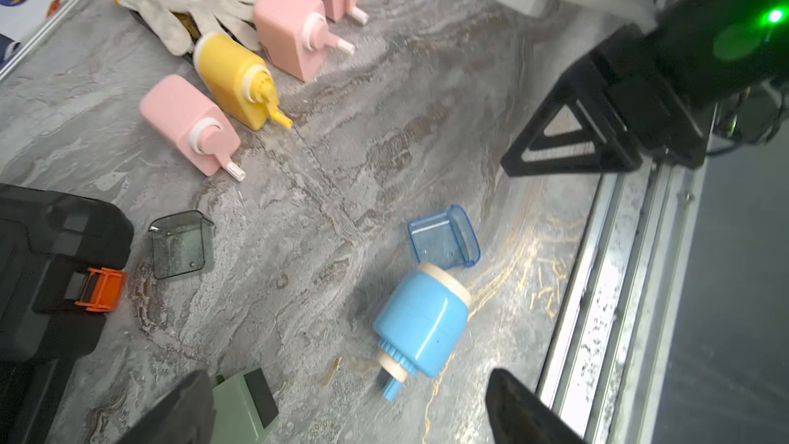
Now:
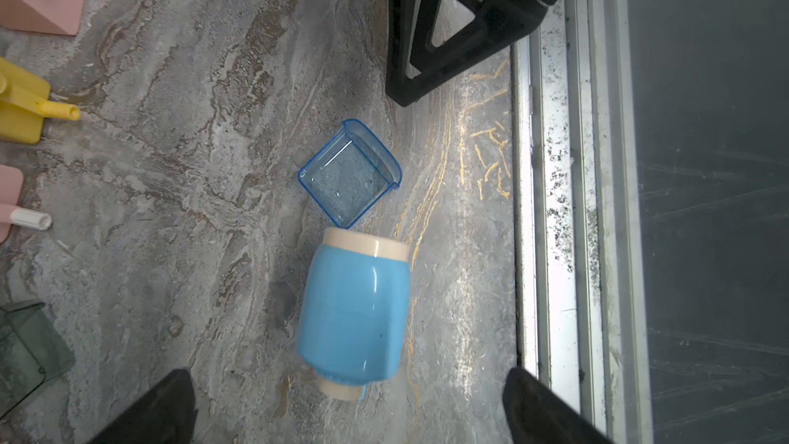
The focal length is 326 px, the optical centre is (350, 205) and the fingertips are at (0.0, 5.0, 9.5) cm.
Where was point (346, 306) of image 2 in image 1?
[421, 309]
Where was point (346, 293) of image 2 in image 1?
[424, 302]
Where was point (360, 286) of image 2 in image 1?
[434, 303]
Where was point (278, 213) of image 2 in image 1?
[380, 243]
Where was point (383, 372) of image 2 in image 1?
[428, 369]
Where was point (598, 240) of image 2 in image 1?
[619, 390]
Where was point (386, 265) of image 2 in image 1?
[455, 300]
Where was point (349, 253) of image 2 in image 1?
[434, 280]
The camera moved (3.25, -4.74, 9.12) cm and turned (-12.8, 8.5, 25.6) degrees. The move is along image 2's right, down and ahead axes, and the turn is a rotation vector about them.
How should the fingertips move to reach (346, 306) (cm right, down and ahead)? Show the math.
Match in image 1: (421, 309)
Lens distortion: small
With the camera's turn undone = (421, 309) rotated by (12.8, -8.5, -25.6) degrees = (391, 206)
Parallax in y = 206 - 306 = -100 px
Pixels from centre = 206 - 205 = 1 px
Depth = (focal length × move down - pixels from centre × move ahead) / parallax = (326 × (-4.74) - 1 × 9.12) / (-100) = (-1545.24 - 9.12) / (-100) = -1554.36 / (-100) = 15.5 cm
Right of the camera ≈ -0.2 cm
Down from the camera ≈ 4.5 cm
From the fingertips = (right, down, depth) - fingertips = (-0.2, 4.5, 15.5) - (0.0, 5.0, 9.5) = (-0.2, -0.5, 6.0) cm
Would closing now pinch that exact spot? no
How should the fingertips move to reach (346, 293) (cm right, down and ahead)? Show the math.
Match in image 1: (424, 302)
Lens distortion: small
With the camera's turn undone = (424, 302) rotated by (12.8, -8.5, -25.6) degrees = (391, 199)
Parallax in y = 199 - 293 = -94 px
Pixels from centre = 199 - 205 = -6 px
Depth = (focal length × move down - pixels from centre × move ahead) / parallax = (326 × (-4.74) - (-6) × 9.12) / (-94) = (-1545.24 - (-54.72)) / (-94) = -1490.52 / (-94) = 15.9 cm
Right of the camera ≈ -0.2 cm
Down from the camera ≈ 4.0 cm
From the fingertips = (right, down, depth) - fingertips = (-0.2, 4.0, 15.9) - (0.0, 5.0, 9.5) = (-0.2, -1.0, 6.4) cm
Would closing now pinch that exact spot? no
